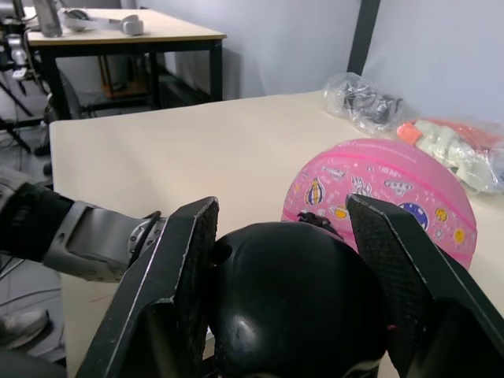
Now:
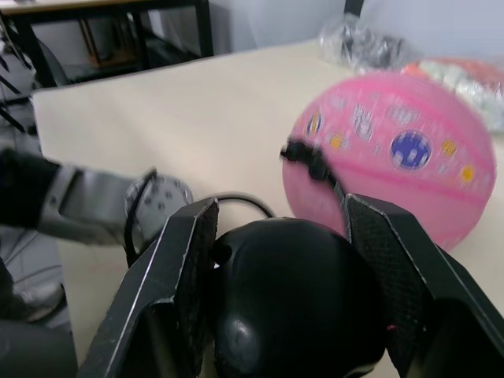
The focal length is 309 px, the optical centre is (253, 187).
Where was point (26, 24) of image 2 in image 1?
[50, 56]
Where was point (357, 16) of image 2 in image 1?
[360, 75]
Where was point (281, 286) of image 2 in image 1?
on the gripper
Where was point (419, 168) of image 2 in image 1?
hidden
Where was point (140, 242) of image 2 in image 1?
hidden
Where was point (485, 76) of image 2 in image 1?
[476, 140]
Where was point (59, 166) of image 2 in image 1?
[71, 204]
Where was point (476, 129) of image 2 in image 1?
[460, 199]
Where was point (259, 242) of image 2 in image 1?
on the gripper
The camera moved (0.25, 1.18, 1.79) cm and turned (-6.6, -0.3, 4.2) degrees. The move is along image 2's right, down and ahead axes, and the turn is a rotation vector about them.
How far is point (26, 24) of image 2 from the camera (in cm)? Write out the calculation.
In image 1: (50, 56)
Lens distortion: too large to triangulate
Depth by eye ≈ 110.6 cm
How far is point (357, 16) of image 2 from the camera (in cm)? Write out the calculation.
In image 1: (360, 75)
Lens distortion: small
Without the rotation = (360, 75) rotated by (6.6, 0.3, -4.2) degrees = (357, 24)
Shift in y = 24 - 16 = 8 px, too small to triangulate
Depth by eye ≈ 90.6 cm
